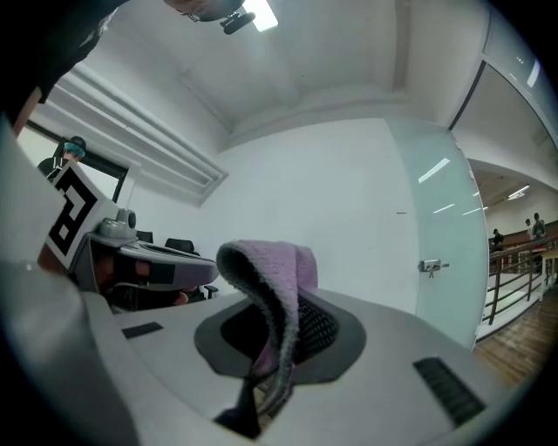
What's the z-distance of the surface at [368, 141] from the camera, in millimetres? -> 1024 millimetres
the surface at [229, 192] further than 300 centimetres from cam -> No
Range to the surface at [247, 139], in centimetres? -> 183.9 centimetres
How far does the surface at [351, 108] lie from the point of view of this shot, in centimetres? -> 133.1 centimetres
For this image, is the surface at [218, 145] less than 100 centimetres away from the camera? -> No
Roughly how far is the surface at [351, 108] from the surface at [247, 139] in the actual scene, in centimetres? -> 158.9 centimetres
